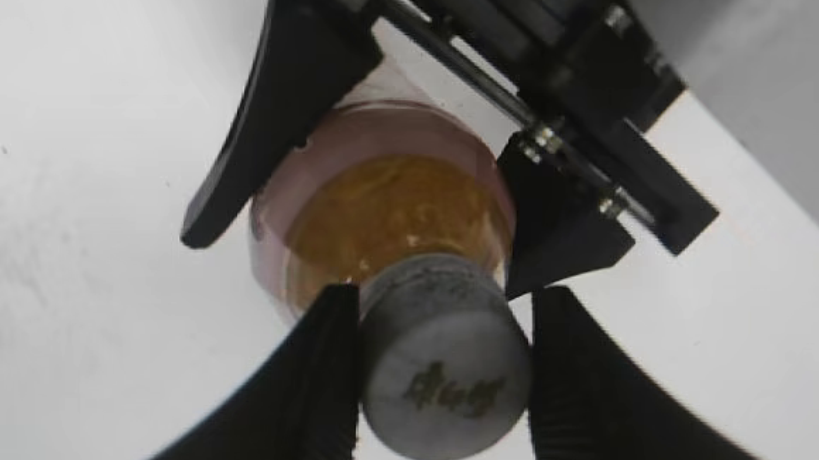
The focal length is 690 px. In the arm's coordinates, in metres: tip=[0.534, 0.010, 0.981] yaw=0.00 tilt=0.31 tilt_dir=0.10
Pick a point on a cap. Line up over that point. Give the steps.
Cap: pixel (442, 373)
Going straight down, the gripper lands at: (448, 340)
Gap right in the image: about -0.006 m
Gap up in the image: about 0.005 m, ignoring height (the point only appears below the landing spot because of the viewpoint)
Image right, in the arm's axes = (cos(yaw), sin(yaw)) = (cos(0.00), sin(0.00)) = (1.000, 0.000)
Image up, in the arm's axes = (-sin(yaw), cos(yaw)) = (0.000, 1.000)
Move = gap right * image right + gap up * image up = -0.006 * (1.000, 0.000) + 0.005 * (0.000, 1.000) = (-0.006, 0.005) m
New position = tip + move = (0.534, 0.010) + (-0.006, 0.005) = (0.528, 0.015) m
Distance to move = sqrt((-0.006)^2 + 0.005^2) = 0.008 m
Already lined up (within 0.02 m)? 0.008 < 0.02, so yes
